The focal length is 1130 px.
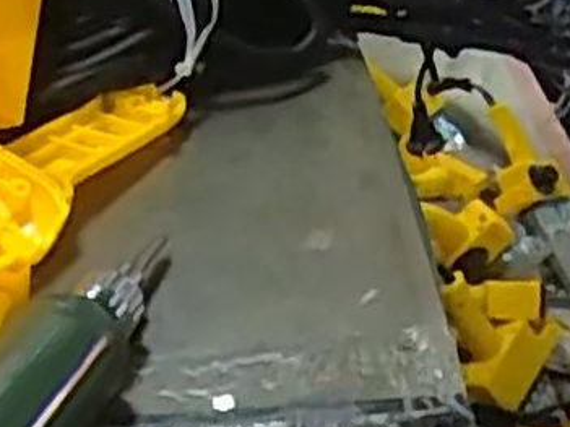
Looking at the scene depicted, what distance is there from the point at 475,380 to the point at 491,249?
0.542ft

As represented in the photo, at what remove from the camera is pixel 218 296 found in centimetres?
42.5

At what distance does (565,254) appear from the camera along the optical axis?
1.627 metres

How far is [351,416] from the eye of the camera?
1.218 feet

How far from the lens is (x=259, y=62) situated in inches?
21.25

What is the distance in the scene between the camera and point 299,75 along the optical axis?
554mm

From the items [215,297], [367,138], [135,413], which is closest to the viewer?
[135,413]

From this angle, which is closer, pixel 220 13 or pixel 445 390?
pixel 445 390

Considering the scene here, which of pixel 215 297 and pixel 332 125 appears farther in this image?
pixel 332 125

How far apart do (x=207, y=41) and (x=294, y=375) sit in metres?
0.206

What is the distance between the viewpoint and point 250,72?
54.5 cm

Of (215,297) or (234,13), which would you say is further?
(234,13)

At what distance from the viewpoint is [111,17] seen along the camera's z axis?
1.706 ft

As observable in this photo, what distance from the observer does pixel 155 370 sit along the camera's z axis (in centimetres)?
39.1

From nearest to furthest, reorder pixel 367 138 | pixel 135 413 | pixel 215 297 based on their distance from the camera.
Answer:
pixel 135 413 → pixel 215 297 → pixel 367 138

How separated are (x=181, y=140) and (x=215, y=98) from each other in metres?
0.034

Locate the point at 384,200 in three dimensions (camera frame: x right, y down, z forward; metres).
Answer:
(0.042, -0.006, 0.479)

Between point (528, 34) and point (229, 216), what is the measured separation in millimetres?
279

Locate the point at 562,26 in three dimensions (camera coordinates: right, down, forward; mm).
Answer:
(169, -113, 673)

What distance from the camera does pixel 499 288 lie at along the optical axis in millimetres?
1283

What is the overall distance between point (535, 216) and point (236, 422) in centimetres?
123.4

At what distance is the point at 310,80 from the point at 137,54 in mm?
89

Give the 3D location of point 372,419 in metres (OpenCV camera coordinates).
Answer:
(0.028, 0.066, 0.369)
